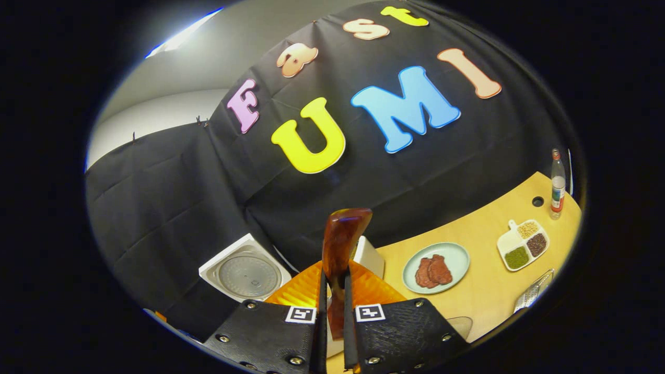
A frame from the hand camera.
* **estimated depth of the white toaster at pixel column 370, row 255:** 48 cm
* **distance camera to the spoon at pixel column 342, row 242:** 9 cm
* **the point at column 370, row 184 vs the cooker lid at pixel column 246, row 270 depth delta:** 28 cm
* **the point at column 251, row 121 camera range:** 77 cm
